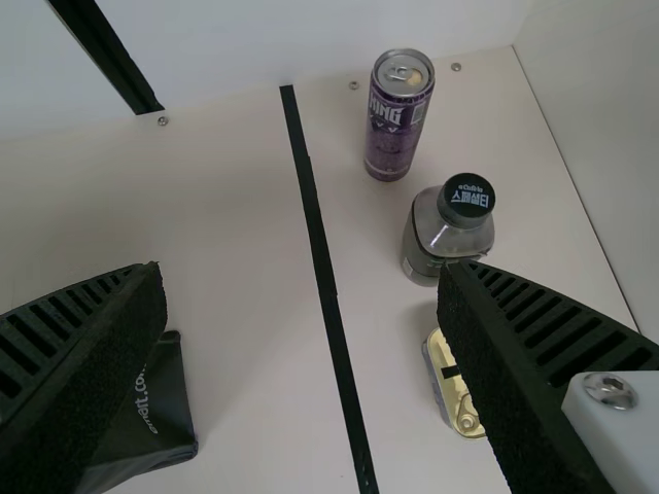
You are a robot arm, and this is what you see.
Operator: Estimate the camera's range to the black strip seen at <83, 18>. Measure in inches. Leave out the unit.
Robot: 15.7
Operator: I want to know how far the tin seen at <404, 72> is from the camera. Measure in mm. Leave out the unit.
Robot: 353
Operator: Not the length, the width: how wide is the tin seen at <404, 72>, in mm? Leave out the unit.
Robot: 52
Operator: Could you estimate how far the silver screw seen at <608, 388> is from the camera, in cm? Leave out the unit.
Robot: 6.1
